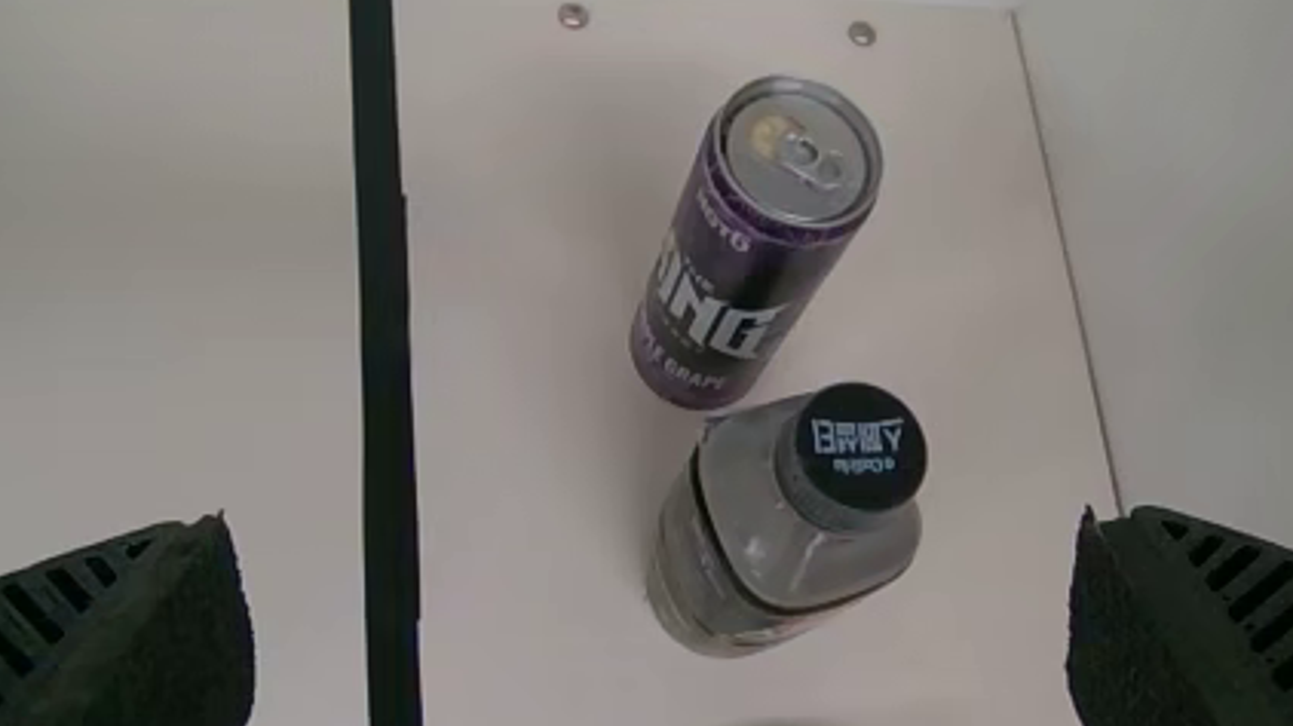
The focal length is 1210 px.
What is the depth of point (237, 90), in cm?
49.3
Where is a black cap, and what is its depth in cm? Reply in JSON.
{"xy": [856, 454], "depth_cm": 32.8}
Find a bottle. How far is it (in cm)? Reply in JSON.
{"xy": [788, 519], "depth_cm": 34.3}
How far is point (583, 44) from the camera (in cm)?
54.2
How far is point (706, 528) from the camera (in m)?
0.369
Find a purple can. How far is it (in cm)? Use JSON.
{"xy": [782, 188], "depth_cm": 36.8}
